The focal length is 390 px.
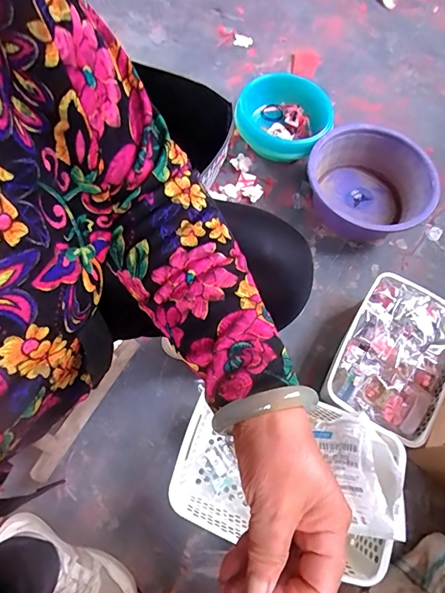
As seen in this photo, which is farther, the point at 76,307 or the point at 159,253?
the point at 159,253

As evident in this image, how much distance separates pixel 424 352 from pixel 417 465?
0.682 ft

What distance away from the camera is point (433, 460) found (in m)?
0.674

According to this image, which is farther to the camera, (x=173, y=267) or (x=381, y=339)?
(x=381, y=339)

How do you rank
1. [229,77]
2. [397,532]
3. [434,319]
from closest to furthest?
[397,532] < [434,319] < [229,77]

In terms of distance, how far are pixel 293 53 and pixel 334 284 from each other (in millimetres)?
810

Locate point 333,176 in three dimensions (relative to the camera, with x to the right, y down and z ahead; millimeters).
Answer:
(282, -306, 994)

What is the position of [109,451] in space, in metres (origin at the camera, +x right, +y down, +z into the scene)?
(-0.206, 0.284, 0.713)

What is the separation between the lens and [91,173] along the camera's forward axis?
9.65 inches

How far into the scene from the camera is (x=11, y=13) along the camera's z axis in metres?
0.170

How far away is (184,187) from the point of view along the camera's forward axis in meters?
0.314

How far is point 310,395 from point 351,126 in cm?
86.8

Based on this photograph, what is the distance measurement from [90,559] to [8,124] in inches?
25.96

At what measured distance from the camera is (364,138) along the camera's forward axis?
980mm

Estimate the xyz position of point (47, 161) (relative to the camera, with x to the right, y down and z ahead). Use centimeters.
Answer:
(-10.1, -7.8, 22.5)

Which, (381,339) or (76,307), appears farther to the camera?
(381,339)

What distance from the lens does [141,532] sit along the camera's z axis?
2.201 feet

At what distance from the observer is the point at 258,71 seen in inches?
46.62

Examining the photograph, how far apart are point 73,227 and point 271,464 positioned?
192mm

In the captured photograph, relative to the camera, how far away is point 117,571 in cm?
62.4

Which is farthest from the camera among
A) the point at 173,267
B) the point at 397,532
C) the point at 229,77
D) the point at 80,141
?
the point at 229,77

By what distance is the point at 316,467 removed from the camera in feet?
0.764

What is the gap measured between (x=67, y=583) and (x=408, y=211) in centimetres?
97.5
